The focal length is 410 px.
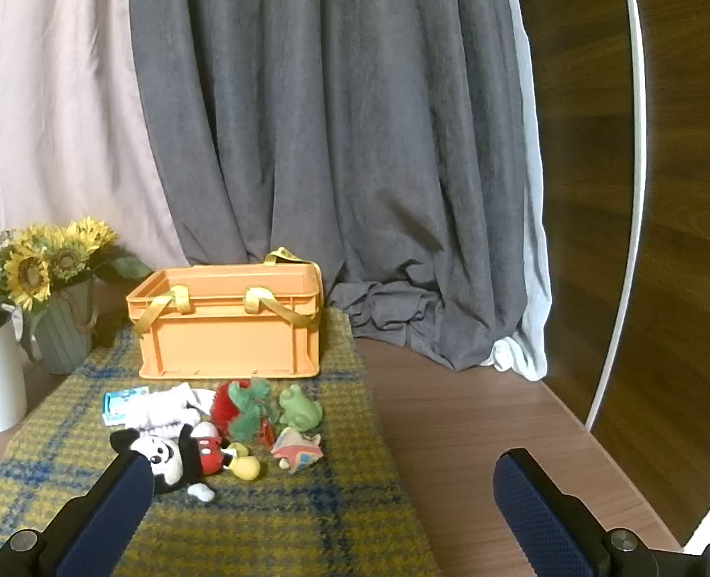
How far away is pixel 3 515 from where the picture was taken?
0.27 m

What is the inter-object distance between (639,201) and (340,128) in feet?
1.69

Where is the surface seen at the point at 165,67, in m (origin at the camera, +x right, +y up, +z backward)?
(-0.326, 0.408, -0.608)

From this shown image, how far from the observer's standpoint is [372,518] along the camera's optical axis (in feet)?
1.17

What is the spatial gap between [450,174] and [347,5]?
1.214ft

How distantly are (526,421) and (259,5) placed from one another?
2.719 feet

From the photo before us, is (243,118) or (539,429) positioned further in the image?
(243,118)

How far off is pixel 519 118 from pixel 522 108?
3.6 cm

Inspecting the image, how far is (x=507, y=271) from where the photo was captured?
2.069ft

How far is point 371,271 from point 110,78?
26.11 inches

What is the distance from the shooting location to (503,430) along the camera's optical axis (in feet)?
1.70

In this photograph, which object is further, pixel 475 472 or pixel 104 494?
pixel 475 472

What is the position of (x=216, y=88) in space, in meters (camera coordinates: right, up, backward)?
(-0.235, 0.360, -0.639)

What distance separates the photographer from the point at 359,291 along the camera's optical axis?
2.713 feet

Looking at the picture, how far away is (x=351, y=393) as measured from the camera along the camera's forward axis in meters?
0.59

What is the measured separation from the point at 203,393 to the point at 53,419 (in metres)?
0.24

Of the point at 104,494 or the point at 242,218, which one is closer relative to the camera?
the point at 104,494

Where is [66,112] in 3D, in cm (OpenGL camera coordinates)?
(-54.9, 36.5, -60.8)

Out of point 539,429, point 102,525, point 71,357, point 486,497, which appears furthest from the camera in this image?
point 71,357

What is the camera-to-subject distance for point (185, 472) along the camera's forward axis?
37.1 cm

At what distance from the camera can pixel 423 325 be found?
773 millimetres

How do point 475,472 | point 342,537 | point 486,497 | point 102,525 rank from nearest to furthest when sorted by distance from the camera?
1. point 102,525
2. point 342,537
3. point 486,497
4. point 475,472

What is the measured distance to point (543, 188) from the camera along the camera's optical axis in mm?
632
